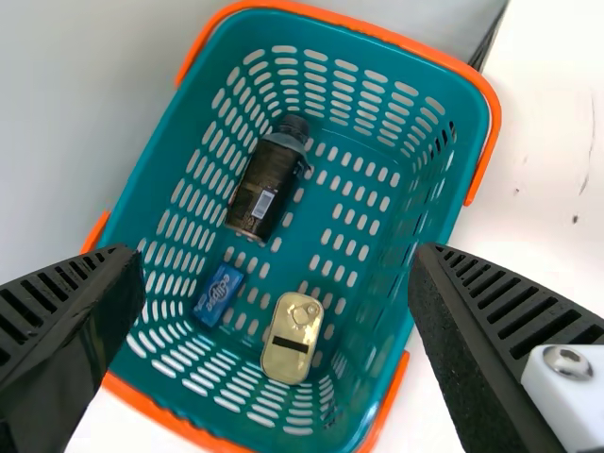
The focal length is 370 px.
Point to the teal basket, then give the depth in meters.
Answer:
(348,25), 0.338 meters

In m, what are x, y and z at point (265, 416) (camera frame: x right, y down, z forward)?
(-0.033, 0.179, 0.334)

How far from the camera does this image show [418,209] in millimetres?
370

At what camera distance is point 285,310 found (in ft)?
1.414

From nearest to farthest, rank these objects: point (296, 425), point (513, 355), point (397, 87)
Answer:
point (513, 355) → point (296, 425) → point (397, 87)

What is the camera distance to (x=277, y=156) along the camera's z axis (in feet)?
1.454

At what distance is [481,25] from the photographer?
0.442m

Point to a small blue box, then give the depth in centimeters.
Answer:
(217, 293), 46.5 centimeters

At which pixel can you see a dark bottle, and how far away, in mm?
[268, 188], 439 mm

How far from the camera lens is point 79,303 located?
8.5cm

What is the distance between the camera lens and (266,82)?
0.430 metres

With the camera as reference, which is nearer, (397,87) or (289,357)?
(397,87)

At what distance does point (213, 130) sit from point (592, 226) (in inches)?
14.88

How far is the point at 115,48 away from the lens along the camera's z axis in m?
0.415

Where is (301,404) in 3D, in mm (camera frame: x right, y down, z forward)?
(-1, 186, 371)

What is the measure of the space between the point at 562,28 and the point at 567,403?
17.78 inches

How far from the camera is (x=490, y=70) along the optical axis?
0.374 meters

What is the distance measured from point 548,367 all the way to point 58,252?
1.465 feet

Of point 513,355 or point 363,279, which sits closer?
point 513,355

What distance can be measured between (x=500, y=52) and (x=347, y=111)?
0.174 metres
